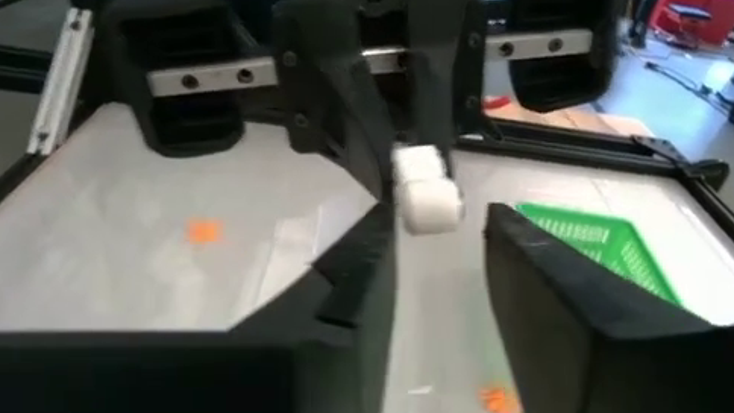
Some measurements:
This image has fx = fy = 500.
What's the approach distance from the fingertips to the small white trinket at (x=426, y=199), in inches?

0.5 inches.

